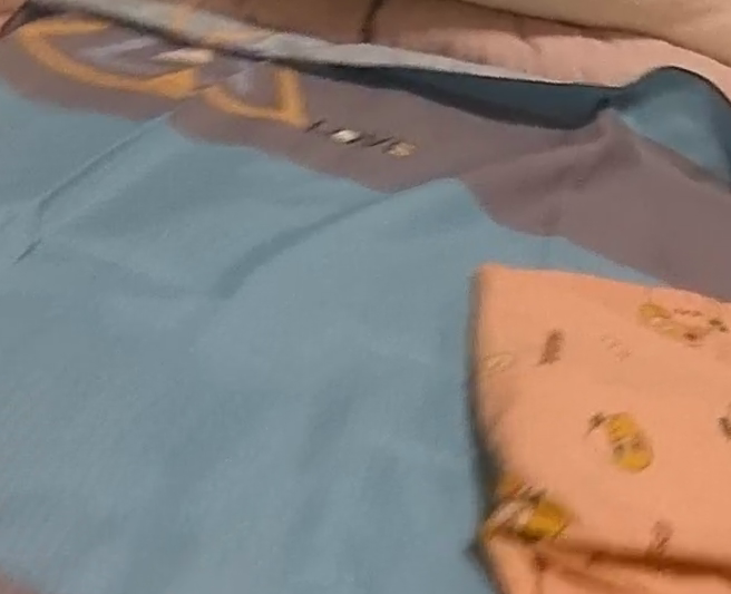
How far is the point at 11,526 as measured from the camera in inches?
6.79

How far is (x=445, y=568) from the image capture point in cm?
18.1

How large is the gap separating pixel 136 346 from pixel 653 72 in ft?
1.155

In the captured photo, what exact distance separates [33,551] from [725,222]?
40.9cm

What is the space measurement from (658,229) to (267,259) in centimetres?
22.0

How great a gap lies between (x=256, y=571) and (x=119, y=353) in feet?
0.319

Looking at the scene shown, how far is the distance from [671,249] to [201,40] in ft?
1.135

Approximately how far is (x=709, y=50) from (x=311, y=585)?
0.492m

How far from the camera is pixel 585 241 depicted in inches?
13.17

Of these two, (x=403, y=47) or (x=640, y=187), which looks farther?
(x=403, y=47)

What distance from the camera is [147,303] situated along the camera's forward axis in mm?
252

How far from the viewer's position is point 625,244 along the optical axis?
0.343m

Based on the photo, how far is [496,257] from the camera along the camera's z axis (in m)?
0.305

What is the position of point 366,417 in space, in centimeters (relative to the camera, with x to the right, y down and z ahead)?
(0.0, 3.9, 22.3)

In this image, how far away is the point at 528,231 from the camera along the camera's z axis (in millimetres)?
329

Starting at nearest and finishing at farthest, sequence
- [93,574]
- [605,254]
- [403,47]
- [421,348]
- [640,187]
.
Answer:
[93,574] < [421,348] < [605,254] < [640,187] < [403,47]

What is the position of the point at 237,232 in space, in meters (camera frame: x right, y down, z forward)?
(-0.055, -0.029, 0.294)

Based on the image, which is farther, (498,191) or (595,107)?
(595,107)

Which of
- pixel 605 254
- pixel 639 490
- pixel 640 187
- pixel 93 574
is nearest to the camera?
pixel 93 574

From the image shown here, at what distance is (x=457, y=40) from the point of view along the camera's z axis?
0.462m

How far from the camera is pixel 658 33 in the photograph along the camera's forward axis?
0.455 meters

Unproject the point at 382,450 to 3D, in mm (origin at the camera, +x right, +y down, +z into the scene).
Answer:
(5, 48, 213)

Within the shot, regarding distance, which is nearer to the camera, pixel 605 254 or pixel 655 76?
pixel 605 254
